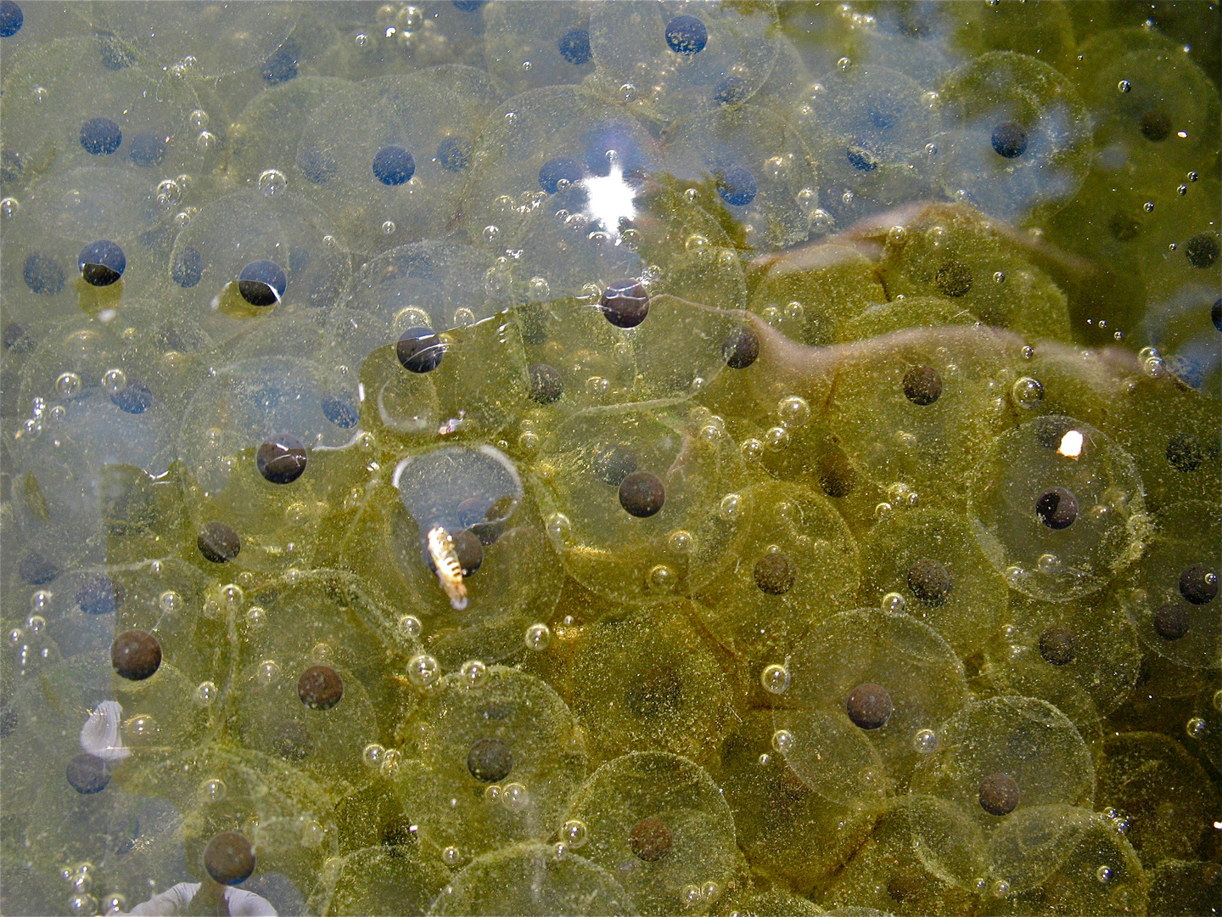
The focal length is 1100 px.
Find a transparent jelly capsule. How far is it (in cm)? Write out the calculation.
Position in the image: (972, 270)
Edges: (880, 227), (1068, 317)
Span in the image = √((1068 − 880)² + (317 − 227)²) = 208 px
Physical span ≈ 1.0 cm
Depth = focal length × physical span ÷ span in the image = 1100 × 1.0 ÷ 208 = 5.3 cm
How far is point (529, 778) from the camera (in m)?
0.048
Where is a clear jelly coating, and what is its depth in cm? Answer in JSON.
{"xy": [1056, 508], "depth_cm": 5.1}
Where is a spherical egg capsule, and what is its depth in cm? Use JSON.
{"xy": [649, 499], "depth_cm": 4.8}
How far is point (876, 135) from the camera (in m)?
0.054
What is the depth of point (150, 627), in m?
0.049
